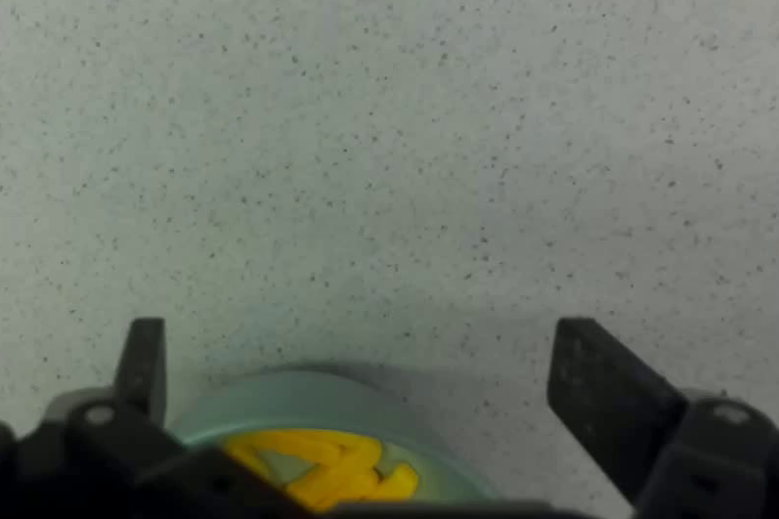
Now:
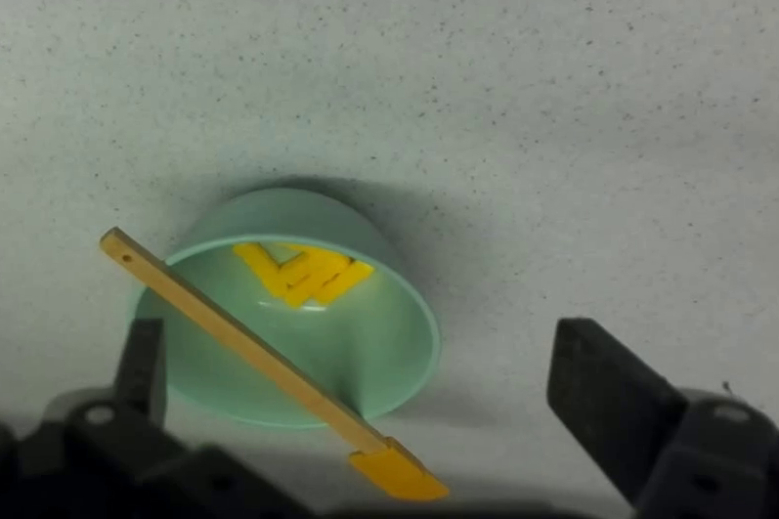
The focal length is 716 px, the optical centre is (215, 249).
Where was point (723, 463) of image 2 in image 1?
on the gripper
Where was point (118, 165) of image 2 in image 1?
[76, 345]
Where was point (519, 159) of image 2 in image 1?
hidden
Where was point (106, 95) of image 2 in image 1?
[68, 248]
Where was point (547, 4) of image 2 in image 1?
[620, 134]
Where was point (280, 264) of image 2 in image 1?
[285, 482]
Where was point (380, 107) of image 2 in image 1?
[417, 265]
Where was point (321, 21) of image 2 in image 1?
[345, 154]
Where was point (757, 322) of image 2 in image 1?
out of view
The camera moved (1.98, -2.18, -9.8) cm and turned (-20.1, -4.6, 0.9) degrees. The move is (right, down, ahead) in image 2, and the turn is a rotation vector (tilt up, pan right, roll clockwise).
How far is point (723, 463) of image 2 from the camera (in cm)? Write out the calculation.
Match in image 1: it moves with the camera, so can't triangulate
Estimated depth ≈ 9.5 cm
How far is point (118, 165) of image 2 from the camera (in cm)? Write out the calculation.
Match in image 1: (76, 345)
Lens distortion: small
With the camera's turn undone = (76, 345) rotated by (20.1, 4.6, -0.9) degrees = (133, 93)
Parallax in y = 93 - 165 = -72 px
Pixels from centre = 93 - 249 = -156 px
Depth = (focal length · move down - pixels from centre · move ahead) / parallax = (716 · (-2.18) - (-156) · (-9.8)) / (-72) = (-1560.88 - 1528.8) / (-72) = -3089.68 / (-72) = 42.9 cm
